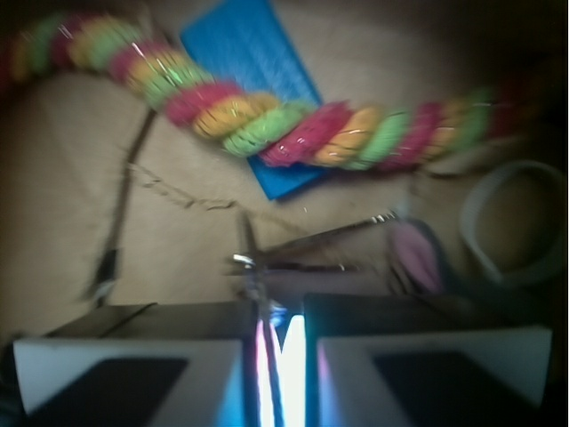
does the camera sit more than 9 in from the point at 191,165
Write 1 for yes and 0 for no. 0
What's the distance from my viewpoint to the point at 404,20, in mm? 91 mm
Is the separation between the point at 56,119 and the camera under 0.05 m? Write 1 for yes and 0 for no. 0
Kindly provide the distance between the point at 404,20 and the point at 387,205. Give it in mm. 62 mm
